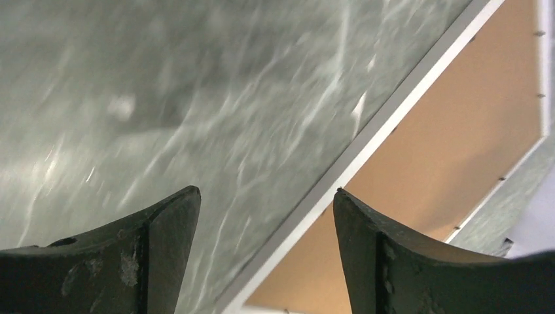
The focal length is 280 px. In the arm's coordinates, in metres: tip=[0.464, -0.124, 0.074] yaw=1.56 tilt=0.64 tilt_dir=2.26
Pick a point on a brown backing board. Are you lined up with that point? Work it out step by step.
Brown backing board: pixel (467, 132)
Going straight down, the gripper lands at: (224, 146)
Gap right in the image ~ 0.302 m
Gap up in the image ~ -0.045 m, after correcting for the viewing angle (in raw pixels, the point is above the landing spot)
Image right, in the arm's axes = (cos(yaw), sin(yaw)) = (cos(1.56), sin(1.56)) = (0.011, 1.000)
Image up, in the arm's axes = (-sin(yaw), cos(yaw)) = (-1.000, 0.011)
Move = gap right * image right + gap up * image up = 0.302 * (0.011, 1.000) + (-0.045) * (-1.000, 0.011) = (0.048, 0.302) m
New position = tip + move = (0.464, -0.124) + (0.048, 0.302) = (0.512, 0.178) m
Distance to move = sqrt(0.048**2 + 0.302**2) = 0.306 m
Lined up (within 0.02 m)? 0.306 >= 0.02, so no
